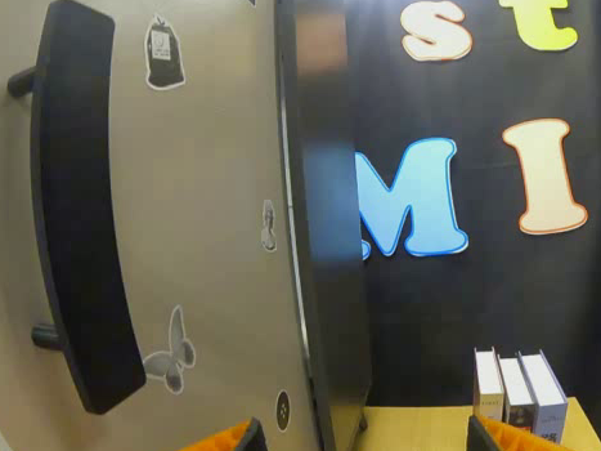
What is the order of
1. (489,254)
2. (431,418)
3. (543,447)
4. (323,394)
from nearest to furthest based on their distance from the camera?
(543,447) → (323,394) → (431,418) → (489,254)

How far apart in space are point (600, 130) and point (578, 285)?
1.417ft

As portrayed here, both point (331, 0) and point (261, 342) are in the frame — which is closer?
point (261, 342)

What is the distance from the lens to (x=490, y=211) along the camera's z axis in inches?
34.19

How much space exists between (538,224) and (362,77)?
61.5 cm

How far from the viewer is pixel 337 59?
60.6cm

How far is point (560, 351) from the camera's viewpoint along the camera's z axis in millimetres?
780

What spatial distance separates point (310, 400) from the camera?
0.430m

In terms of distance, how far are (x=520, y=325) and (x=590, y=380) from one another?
0.255 metres

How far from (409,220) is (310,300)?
1.913 feet

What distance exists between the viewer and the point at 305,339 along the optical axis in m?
0.424

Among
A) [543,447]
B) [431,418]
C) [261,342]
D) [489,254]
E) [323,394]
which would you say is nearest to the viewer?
[543,447]

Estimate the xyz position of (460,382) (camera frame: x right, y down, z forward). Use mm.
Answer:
(371, 425, 866)

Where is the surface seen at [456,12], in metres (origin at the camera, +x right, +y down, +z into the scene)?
(0.410, -0.689, 0.959)

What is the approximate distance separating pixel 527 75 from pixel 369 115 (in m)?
0.427

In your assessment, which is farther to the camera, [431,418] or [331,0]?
[431,418]

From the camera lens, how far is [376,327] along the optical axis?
3.103ft

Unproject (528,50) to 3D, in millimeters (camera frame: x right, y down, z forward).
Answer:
(574, -531, 872)

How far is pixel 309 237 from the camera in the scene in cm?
41.2

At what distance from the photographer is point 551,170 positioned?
821 millimetres

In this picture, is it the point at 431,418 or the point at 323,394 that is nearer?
the point at 323,394

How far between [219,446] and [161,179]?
0.158 m

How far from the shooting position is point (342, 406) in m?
0.477
